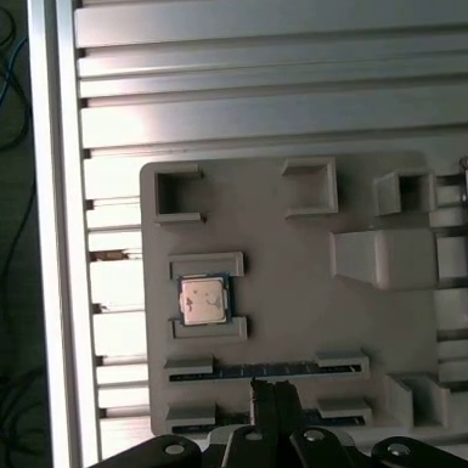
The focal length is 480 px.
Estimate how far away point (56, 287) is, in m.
0.366
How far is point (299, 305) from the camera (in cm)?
36.3
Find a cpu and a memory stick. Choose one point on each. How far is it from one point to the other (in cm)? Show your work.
Cpu: pixel (203, 302), depth ~ 34.9 cm
Memory stick: pixel (263, 370), depth ~ 35.2 cm
Difference across the image ~ 6.7 cm
Depth difference = 35.2 - 34.9 = 0.3 cm
Distance = sqrt(difference across the image**2 + depth difference**2) = sqrt(6.7**2 + 0.3**2) = 6.7 cm
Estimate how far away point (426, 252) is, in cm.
22.5
